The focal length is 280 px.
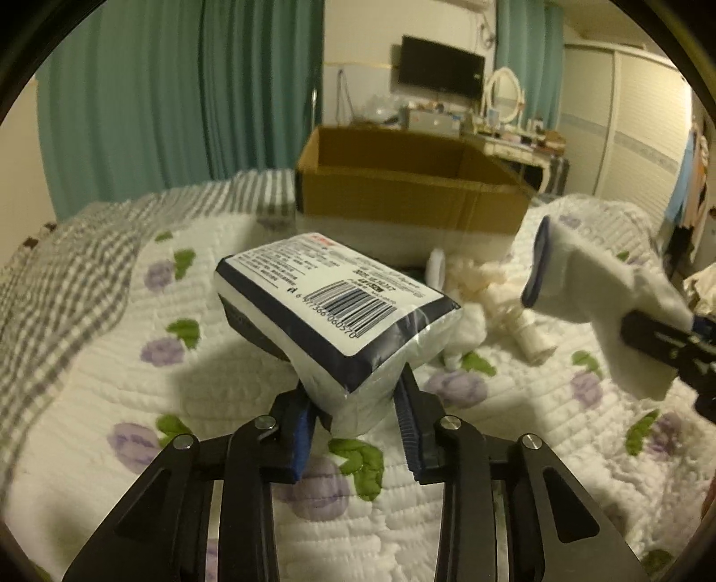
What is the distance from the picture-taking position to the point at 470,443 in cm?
6.7

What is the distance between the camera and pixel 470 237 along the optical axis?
0.231 m

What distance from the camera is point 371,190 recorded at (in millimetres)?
197

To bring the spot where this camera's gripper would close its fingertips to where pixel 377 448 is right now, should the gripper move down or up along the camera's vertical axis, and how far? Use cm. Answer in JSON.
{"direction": "down", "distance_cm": 5.8}

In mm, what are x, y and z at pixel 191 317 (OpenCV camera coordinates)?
(-155, 16, 228)

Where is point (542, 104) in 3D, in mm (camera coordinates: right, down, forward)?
(1723, -1818, 1604)

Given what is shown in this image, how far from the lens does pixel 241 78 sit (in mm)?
1388

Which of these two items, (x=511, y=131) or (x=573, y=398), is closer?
(x=573, y=398)

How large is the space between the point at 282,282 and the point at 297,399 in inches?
1.97

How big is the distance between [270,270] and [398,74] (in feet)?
7.207

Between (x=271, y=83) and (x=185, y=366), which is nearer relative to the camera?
(x=185, y=366)

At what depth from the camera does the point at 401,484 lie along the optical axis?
5.40 inches

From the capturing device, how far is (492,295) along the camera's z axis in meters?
0.209

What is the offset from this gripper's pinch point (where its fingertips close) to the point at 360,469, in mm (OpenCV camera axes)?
(3, 67, 14)

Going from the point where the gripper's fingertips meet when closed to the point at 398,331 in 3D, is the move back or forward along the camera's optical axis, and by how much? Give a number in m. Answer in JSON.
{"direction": "back", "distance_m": 0.031}

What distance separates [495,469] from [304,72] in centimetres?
228.2

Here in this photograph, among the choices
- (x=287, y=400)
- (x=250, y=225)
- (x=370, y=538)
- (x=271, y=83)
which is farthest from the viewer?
(x=271, y=83)

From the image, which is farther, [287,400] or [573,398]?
[573,398]

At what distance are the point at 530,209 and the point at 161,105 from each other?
66.10 inches

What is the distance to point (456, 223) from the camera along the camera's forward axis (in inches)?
8.65

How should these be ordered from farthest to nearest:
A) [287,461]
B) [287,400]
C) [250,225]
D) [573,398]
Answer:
[250,225]
[573,398]
[287,400]
[287,461]

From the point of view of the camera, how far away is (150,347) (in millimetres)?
199

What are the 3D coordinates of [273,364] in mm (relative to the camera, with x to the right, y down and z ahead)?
(-63, 48, 200)

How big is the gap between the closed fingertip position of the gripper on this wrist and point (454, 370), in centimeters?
10.6

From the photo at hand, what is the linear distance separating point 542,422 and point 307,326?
18.8cm

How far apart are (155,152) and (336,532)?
159.0 cm

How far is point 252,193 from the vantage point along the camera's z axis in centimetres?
39.8
